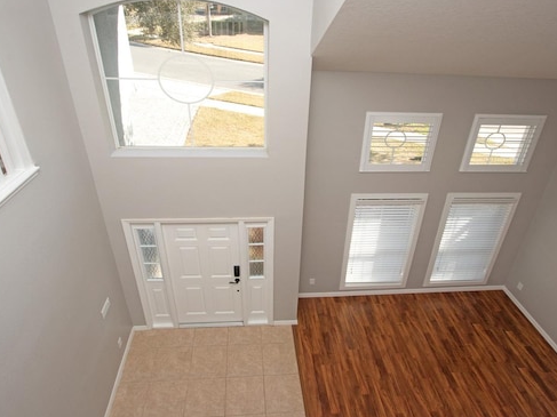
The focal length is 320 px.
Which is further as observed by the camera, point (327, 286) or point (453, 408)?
point (327, 286)

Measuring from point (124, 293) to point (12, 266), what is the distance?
2.34m

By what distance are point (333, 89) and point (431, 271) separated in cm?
354

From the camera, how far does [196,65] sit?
3.48m

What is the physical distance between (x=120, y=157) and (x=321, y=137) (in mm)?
2468

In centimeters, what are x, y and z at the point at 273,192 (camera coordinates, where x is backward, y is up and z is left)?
(-401, 20, 6)

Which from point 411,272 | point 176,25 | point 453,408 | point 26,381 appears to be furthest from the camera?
point 411,272

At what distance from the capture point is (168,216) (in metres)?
4.03

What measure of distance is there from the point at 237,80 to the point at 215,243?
2.08 m

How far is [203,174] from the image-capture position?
3807mm

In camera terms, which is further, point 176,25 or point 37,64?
point 176,25

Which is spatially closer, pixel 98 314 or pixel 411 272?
pixel 98 314

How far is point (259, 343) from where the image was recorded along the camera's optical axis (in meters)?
4.70

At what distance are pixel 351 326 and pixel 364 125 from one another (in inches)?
121

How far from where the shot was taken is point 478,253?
17.8 ft

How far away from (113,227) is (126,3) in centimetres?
248

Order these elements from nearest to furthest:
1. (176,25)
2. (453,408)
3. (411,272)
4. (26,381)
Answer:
(26,381) < (176,25) < (453,408) < (411,272)

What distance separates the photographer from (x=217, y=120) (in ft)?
12.3

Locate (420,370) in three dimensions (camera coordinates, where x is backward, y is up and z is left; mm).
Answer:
(-4355, -2236, -1951)

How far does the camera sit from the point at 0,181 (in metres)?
2.33

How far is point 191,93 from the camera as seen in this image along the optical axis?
359cm

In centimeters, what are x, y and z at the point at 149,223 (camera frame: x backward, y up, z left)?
(-406, -19, 164)

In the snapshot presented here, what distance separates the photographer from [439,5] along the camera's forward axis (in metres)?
1.96
